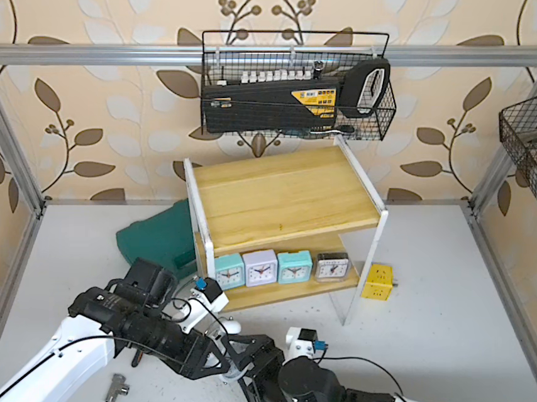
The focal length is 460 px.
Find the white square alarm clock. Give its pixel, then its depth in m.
(260, 267), 0.844 m
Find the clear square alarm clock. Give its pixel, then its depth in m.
(334, 266), 0.847 m
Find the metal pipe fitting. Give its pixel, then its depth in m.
(119, 385), 0.898 m
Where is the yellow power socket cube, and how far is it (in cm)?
(379, 283), 100.2 cm
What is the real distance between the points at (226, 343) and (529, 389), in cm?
64.6
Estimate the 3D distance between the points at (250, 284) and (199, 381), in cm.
23.1
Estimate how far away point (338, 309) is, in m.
1.025
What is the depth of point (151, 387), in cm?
91.6
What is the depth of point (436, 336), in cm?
98.4
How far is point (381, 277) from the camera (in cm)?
100.8
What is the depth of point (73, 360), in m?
0.507
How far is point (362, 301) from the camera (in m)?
1.036
